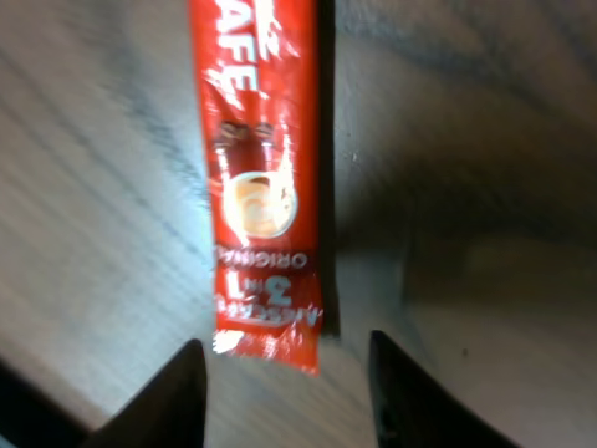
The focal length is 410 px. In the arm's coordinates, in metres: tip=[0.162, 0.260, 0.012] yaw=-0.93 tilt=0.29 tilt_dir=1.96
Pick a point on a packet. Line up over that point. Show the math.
Packet: at (254, 35)
Going straight down, the gripper lands at: (294, 329)
Offset right in the image ≈ -0.009 m
Offset up in the image ≈ 0.073 m
Image right, in the arm's axes = (cos(yaw), sin(yaw)) = (cos(-0.93), sin(-0.93)) = (0.598, -0.802)
Image up, in the arm's axes = (-sin(yaw), cos(yaw)) = (0.802, 0.598)
Move = offset right * image right + offset up * image up = -0.009 * (0.598, -0.802) + 0.073 * (0.802, 0.598) = (0.053, 0.051) m
New position = tip + move = (0.162, 0.260) + (0.053, 0.051) = (0.215, 0.311) m
Distance to move = sqrt(0.053^2 + 0.051^2) = 0.074 m
Lined up before the move (within 0.02 m)? 0.074 >= 0.02, so no
